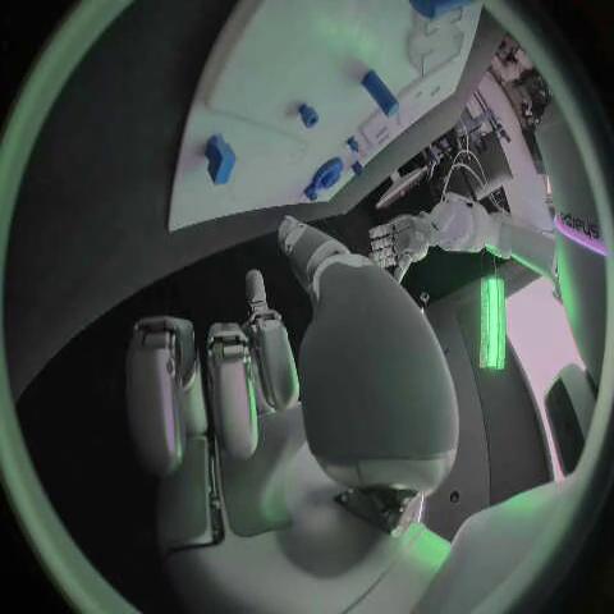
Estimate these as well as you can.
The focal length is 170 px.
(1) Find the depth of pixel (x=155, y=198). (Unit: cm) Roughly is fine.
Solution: About 10cm.
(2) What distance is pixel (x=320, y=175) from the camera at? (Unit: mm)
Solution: 250mm.
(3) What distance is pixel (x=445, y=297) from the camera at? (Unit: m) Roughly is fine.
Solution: The camera is 2.27m from pixel (x=445, y=297).
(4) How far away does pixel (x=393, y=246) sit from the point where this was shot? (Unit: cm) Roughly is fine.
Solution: About 37cm from the camera.
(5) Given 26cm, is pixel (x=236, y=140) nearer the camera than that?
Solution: Yes.
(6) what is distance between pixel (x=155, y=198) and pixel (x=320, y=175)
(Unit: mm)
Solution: Best guess: 233mm.
